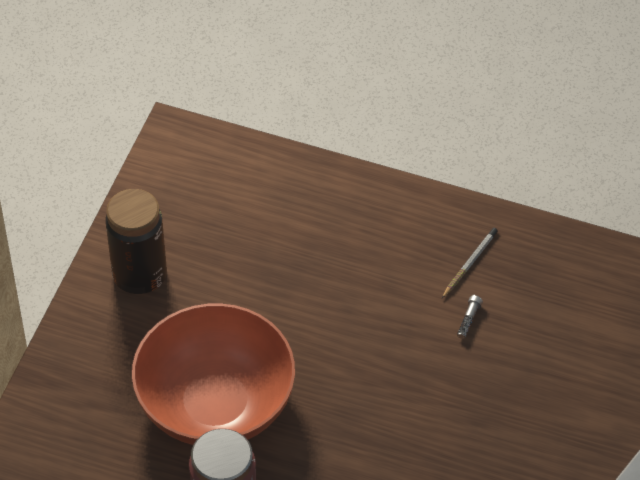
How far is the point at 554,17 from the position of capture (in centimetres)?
369.6

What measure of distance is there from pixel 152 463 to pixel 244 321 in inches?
7.28

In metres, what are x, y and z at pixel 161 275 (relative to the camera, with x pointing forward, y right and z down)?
(2.548, -0.176, 0.039)

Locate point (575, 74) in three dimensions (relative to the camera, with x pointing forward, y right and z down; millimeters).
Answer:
(3624, 403, -261)

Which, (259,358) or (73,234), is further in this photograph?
(73,234)

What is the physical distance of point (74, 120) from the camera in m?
3.567

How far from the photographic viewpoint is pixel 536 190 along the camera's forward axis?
3486mm

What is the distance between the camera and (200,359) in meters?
2.497

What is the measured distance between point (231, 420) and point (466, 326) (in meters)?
0.281

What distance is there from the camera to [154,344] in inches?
97.20

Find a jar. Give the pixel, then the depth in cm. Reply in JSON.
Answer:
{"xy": [136, 241], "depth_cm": 247.4}

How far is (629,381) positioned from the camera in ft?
8.170

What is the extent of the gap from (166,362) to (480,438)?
0.348 metres

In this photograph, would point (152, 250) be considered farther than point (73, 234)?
No

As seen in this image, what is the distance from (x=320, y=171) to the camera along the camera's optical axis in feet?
8.736

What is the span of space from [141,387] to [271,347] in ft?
0.484

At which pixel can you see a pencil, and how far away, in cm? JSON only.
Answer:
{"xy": [470, 261], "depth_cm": 257.8}

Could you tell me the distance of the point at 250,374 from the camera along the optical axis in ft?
8.162

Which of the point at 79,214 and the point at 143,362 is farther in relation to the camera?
the point at 79,214
